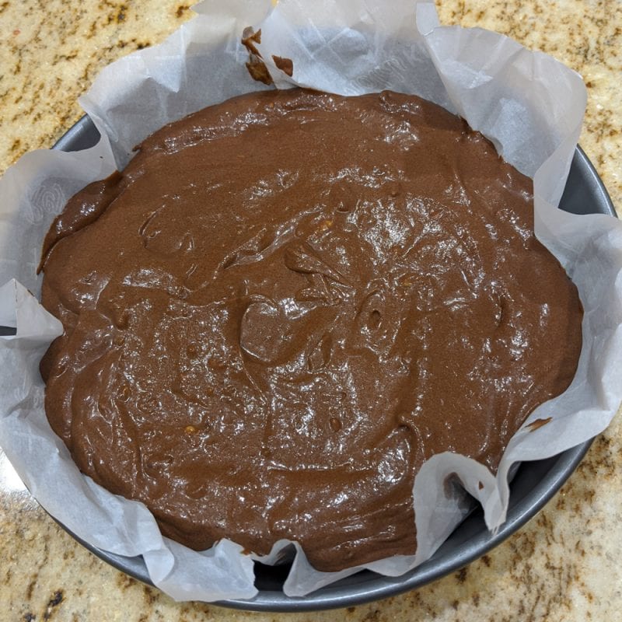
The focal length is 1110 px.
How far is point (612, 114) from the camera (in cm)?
49.8
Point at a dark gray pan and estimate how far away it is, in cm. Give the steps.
Pixel: (470, 532)
Edges: (284, 610), (614, 214)
Size in pixels = sqrt((614 - 284)^2 + (610 - 214)^2) = 515 px
True size ≈ 18.5 cm
Distance from the camera = focal length * true size / size in pixels = 1110 * 18.5 / 515 = 39.9 cm
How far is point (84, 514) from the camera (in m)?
0.413
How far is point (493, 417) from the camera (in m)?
0.422
